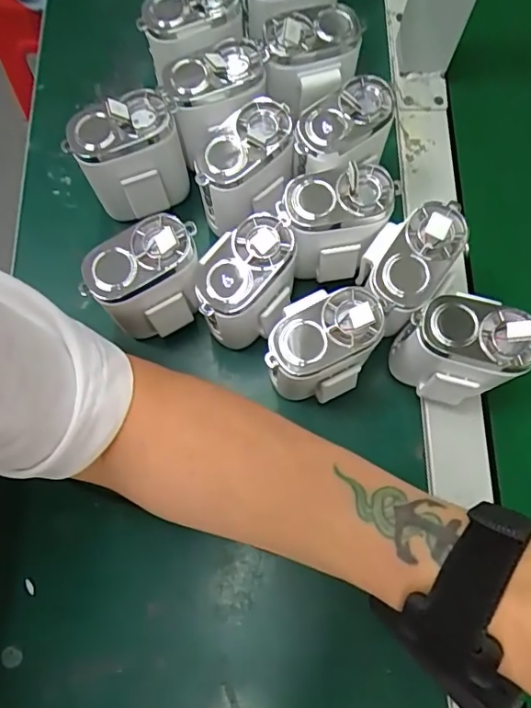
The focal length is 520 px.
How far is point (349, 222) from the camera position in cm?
31.3

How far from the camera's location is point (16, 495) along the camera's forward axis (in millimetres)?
340

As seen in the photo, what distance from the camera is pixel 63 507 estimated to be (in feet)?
1.113

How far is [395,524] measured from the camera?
20.7 cm

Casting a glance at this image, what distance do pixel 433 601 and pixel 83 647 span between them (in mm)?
244

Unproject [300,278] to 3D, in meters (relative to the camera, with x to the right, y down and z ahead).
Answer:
(0.025, -0.054, 0.376)

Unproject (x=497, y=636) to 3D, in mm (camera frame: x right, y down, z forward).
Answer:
(78, 96, 178)

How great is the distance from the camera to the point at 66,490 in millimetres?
339

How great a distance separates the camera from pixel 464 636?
0.180 metres

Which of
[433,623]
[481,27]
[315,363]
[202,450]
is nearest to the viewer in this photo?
[433,623]

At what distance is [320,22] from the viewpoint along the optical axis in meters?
0.348

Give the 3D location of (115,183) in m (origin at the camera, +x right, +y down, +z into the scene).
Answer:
(-0.100, -0.113, 0.349)

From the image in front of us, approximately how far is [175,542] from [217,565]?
1.18 inches

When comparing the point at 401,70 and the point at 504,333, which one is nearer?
the point at 504,333

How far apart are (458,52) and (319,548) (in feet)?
1.273

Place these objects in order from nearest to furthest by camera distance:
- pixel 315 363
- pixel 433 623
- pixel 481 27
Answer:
pixel 433 623
pixel 315 363
pixel 481 27

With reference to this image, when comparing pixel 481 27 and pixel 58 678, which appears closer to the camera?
pixel 58 678

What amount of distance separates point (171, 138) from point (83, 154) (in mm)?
57

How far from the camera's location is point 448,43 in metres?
0.400

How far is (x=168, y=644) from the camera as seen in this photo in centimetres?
32.9

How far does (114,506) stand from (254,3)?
1.168ft

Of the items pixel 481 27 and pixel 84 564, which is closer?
pixel 84 564

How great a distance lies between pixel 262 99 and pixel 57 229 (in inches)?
8.19
